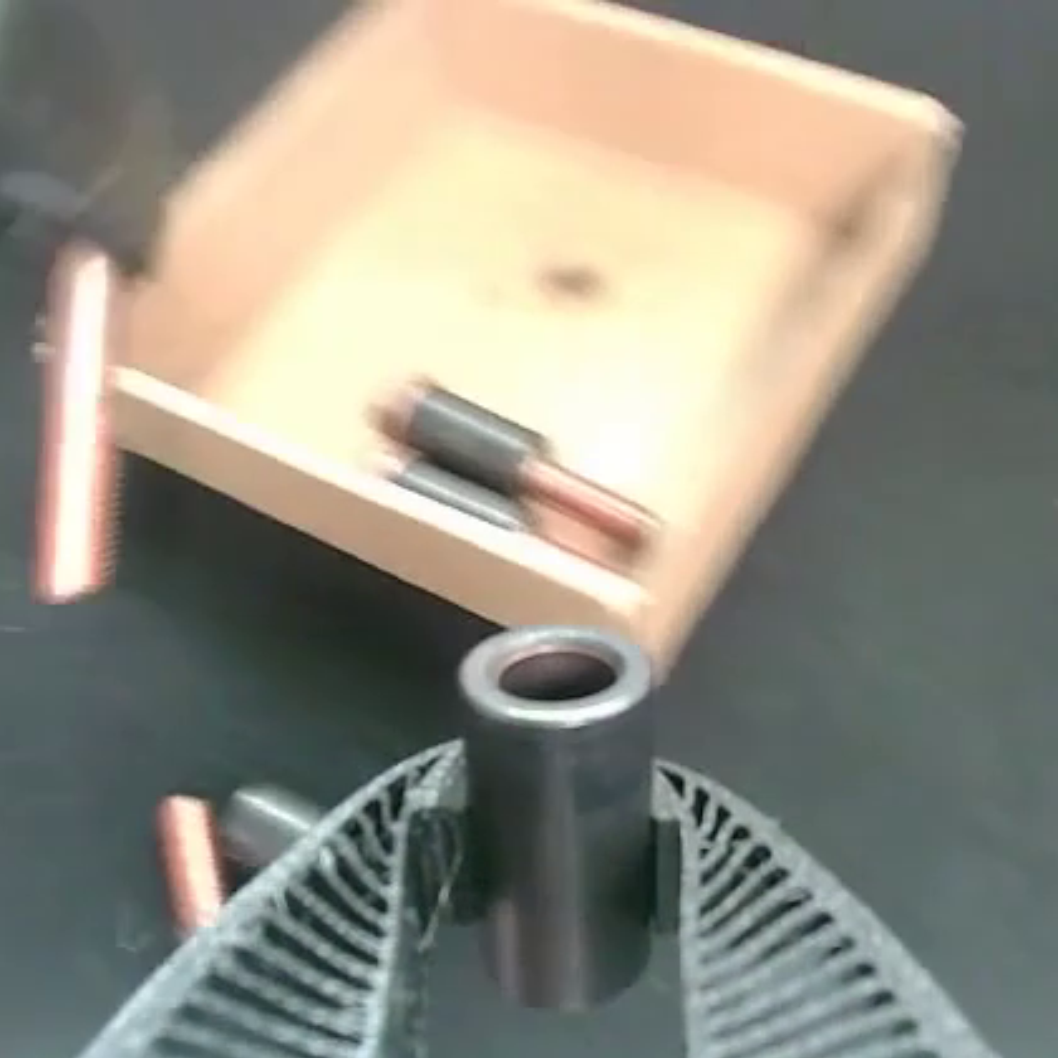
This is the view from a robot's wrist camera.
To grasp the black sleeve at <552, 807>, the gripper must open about 2.0 cm.
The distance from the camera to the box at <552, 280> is 30.8 cm.
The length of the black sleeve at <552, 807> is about 4.3 cm.
